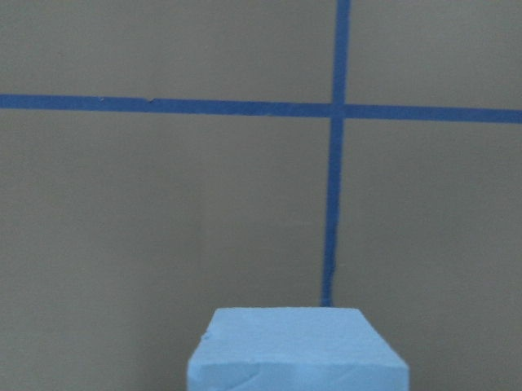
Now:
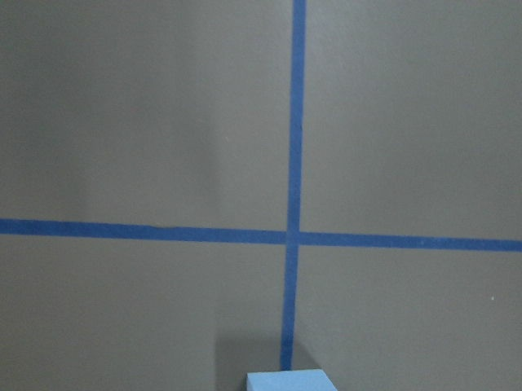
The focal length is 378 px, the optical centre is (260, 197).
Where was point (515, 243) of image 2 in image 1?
out of view
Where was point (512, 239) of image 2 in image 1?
out of view
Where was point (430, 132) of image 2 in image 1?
out of view
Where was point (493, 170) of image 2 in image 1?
out of view
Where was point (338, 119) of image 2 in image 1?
out of view
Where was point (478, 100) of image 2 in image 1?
out of view
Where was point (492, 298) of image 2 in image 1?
out of view
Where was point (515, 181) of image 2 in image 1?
out of view
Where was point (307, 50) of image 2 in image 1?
out of view
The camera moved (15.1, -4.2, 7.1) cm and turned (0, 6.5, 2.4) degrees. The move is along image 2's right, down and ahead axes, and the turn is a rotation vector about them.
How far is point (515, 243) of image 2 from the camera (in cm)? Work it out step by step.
Same point in image 1: out of view, so can't triangulate
Estimated depth ≈ 31.5 cm
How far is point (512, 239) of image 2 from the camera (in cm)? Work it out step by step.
Same point in image 1: out of view, so can't triangulate
Estimated depth ≈ 31.5 cm
